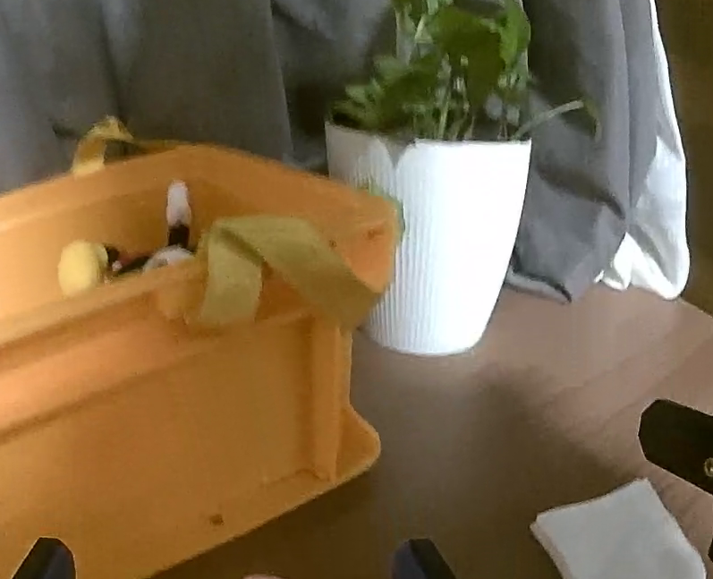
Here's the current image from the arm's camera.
Query: Give the pixel coordinates of the orange basket.
Result: (80, 422)
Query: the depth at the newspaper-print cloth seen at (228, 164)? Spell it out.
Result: newspaper-print cloth not visible
Query: How far off is the spot at pixel (207, 473) from the spot at pixel (42, 105)? Spell it out.
Result: twenty-seven centimetres
Query: Going by depth from the camera, is the spot at pixel (341, 263) the nearer one relative to the spot at pixel (283, 33)?
Result: yes
